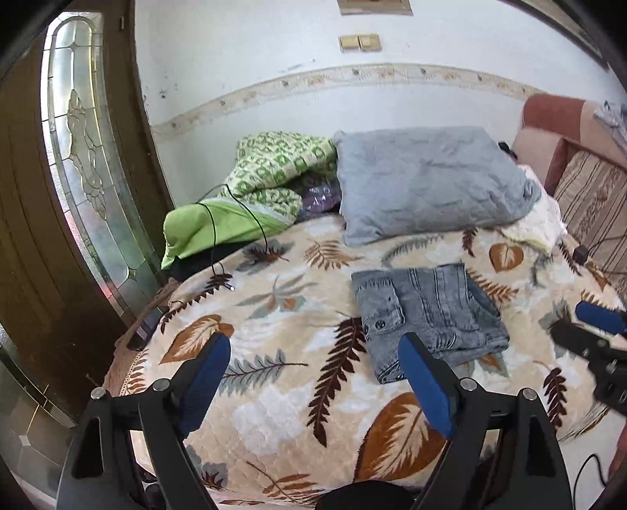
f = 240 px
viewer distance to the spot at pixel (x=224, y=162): 41 inches.
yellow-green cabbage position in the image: Yellow-green cabbage not found.
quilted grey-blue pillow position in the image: (x=428, y=184)
